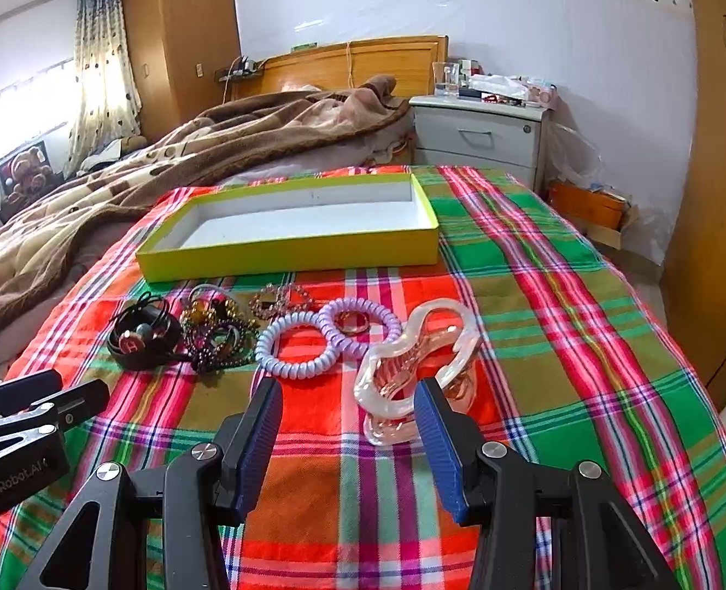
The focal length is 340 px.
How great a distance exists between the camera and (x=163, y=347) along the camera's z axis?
0.649ft

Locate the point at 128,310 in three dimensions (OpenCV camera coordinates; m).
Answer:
(-0.184, 0.011, 0.219)

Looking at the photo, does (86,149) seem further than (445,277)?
Yes

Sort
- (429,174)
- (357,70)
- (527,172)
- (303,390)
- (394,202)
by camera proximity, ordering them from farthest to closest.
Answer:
(357,70)
(527,172)
(429,174)
(394,202)
(303,390)

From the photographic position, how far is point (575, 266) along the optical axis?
10.45 inches

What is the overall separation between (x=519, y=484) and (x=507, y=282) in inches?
8.24

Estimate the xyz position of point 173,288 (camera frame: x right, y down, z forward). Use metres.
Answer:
(-0.172, -0.007, 0.272)

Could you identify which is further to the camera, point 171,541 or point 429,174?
point 429,174

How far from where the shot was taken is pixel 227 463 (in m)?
0.07

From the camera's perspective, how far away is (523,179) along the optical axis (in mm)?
848

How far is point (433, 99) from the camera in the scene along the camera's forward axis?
871 millimetres

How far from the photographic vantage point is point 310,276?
0.900ft

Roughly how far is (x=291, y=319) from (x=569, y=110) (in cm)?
135.0

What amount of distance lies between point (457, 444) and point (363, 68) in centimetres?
162.2

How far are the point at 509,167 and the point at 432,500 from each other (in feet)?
3.10

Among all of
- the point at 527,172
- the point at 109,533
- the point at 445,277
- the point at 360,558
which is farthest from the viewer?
the point at 527,172

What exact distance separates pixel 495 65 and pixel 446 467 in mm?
1482

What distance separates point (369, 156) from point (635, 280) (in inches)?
45.54

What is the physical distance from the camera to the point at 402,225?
33.3 centimetres

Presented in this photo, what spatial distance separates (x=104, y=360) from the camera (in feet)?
0.66

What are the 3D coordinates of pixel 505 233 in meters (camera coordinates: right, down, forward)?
(0.143, -0.061, 0.311)

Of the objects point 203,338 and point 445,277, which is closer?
point 203,338

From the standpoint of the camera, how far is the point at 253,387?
17.9cm
